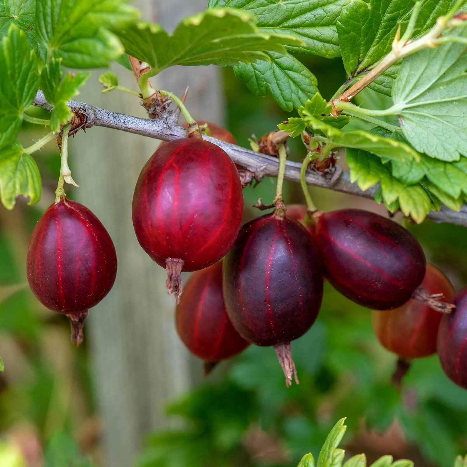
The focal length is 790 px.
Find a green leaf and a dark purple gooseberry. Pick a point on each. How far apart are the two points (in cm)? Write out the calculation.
Green leaf: pixel (203, 41), depth ≈ 12.2 cm
Dark purple gooseberry: pixel (273, 283), depth ≈ 13.6 cm
Gap across the image ≈ 4.0 cm
Depth gap = 13.6 − 12.2 = 1.4 cm
Distance = √(gap across the image² + depth gap²) = √(4.0² + 1.4²) = 4.2 cm
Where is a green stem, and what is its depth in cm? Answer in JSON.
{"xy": [63, 165], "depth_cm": 13.4}
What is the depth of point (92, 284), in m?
0.134
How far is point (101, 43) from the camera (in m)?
0.117
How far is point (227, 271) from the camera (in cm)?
14.0
